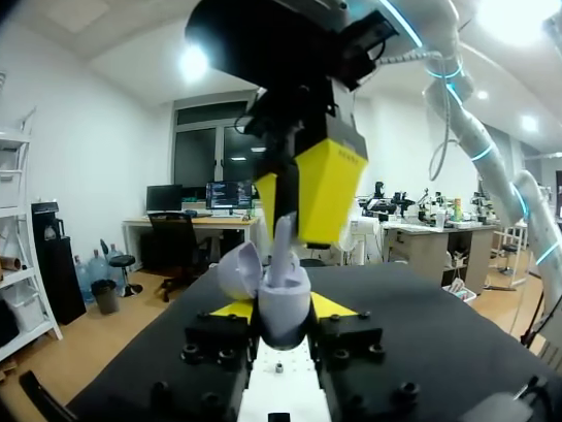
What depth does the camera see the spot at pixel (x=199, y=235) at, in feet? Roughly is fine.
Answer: 8
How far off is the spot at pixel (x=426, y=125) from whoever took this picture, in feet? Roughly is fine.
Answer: 8
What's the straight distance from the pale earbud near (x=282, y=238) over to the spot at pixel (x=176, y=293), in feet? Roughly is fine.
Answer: 7
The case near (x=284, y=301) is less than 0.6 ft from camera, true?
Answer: Yes.
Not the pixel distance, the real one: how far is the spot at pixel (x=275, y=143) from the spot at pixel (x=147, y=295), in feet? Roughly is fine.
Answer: 8
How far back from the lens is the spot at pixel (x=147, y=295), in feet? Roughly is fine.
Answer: 6
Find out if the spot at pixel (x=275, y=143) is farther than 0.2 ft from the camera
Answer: Yes.
